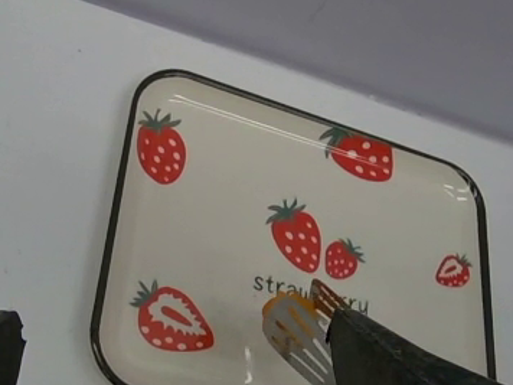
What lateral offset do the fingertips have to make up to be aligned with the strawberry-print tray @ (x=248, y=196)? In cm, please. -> 4.9 cm right
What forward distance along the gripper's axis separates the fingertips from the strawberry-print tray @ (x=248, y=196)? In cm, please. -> Approx. 25.1 cm
